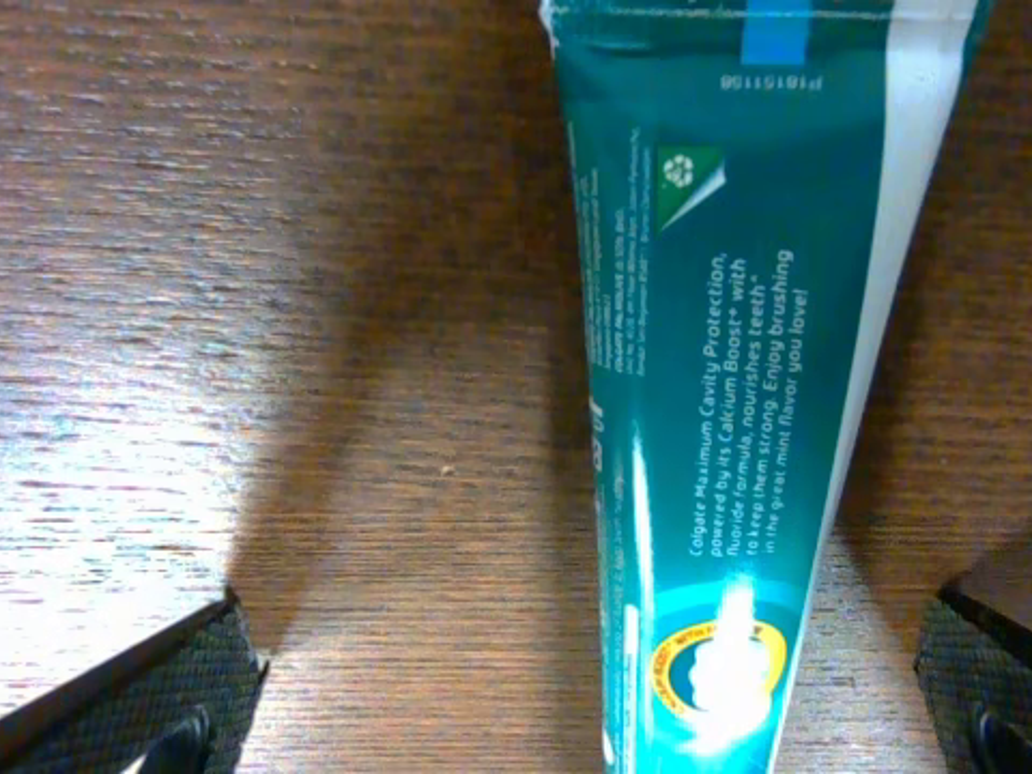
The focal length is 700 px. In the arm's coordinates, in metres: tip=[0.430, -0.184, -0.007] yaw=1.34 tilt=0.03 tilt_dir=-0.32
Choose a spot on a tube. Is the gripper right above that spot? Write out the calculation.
Tube: pixel (757, 108)
Spot straight below the gripper: (590, 636)
Error right in the image ≈ 0.013 m
Error up in the image ≈ 0.068 m
Image right, in the arm's axes = (cos(yaw), sin(yaw)) = (cos(1.34), sin(1.34)) = (0.229, 0.973)
Image up, in the arm's axes = (-sin(yaw), cos(yaw)) = (-0.973, 0.229)
Move = error right × image right + error up × image up = 0.013 × (0.229, 0.973) + 0.068 × (-0.973, 0.229) = (-0.063, 0.028) m
Target = tip + move = (0.430, -0.184) + (-0.063, 0.028) = (0.367, -0.156) m
Distance to move = √((-0.063)² + 0.028²) = 0.069 m
Lined up (within 0.02 m)? 0.069 ≥ 0.02, so no
